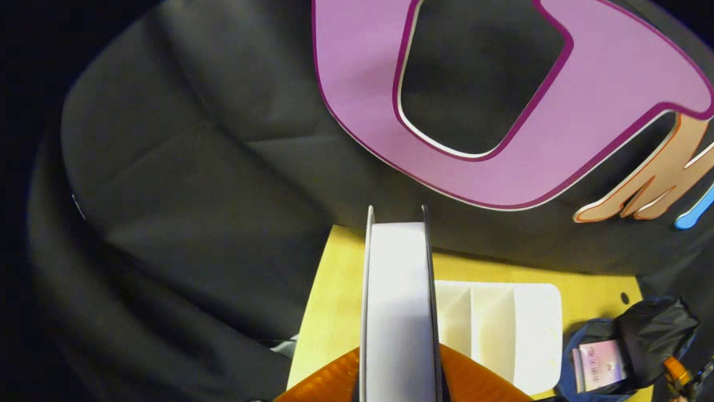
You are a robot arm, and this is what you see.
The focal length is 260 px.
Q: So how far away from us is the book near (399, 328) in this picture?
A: 10.1 cm
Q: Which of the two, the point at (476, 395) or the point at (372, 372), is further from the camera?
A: the point at (372, 372)
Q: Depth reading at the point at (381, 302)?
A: 11.3 cm
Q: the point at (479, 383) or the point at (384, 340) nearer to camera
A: the point at (479, 383)
